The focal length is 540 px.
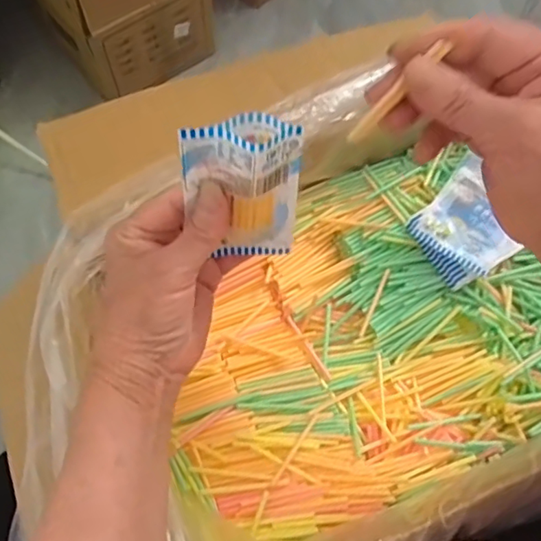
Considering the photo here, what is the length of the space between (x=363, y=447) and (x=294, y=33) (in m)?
1.322

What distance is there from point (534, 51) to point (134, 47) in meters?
1.111

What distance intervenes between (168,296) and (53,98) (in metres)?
1.296

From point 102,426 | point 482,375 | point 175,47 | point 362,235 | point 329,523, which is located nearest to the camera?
point 102,426

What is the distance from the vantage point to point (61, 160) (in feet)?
1.347

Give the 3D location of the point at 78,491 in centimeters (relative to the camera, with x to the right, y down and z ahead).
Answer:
(-9.2, 10.6, 25.6)

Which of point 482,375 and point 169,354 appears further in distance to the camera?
point 482,375

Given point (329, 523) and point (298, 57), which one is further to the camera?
point (298, 57)

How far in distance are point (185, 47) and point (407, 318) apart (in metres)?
1.080

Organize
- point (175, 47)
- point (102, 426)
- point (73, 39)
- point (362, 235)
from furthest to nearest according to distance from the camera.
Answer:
point (175, 47)
point (73, 39)
point (362, 235)
point (102, 426)

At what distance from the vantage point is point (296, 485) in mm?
374

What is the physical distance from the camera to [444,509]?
310 millimetres

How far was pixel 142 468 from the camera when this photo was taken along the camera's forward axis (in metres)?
0.280

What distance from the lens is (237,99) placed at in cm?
45.6

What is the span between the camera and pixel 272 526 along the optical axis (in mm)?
357

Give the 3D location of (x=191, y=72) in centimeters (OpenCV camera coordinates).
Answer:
(-20.0, -49.8, 134.8)

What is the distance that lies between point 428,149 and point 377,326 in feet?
0.599

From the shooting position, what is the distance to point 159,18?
1.190m

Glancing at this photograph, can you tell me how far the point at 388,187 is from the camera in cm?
46.6

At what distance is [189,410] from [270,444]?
67 millimetres

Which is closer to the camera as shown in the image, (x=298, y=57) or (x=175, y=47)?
(x=298, y=57)

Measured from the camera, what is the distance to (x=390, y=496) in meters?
0.364

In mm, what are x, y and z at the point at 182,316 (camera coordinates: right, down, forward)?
(-48, 25, 293)
